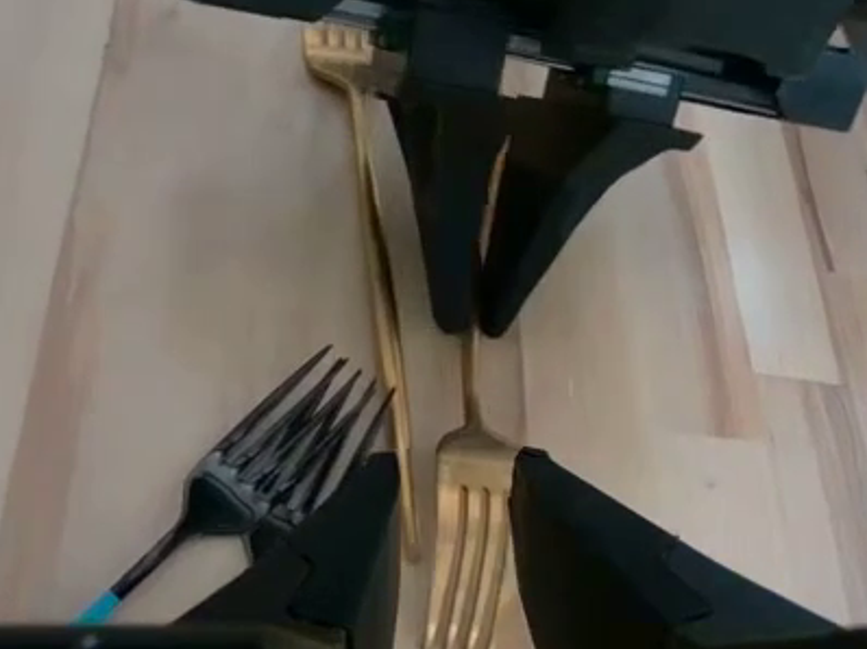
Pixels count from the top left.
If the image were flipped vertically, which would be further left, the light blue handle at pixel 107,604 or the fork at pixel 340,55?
the light blue handle
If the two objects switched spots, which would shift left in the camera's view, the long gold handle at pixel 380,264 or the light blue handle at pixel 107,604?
the long gold handle
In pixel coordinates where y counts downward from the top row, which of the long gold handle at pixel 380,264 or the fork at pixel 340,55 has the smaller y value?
the fork
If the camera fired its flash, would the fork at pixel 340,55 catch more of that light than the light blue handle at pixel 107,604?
no
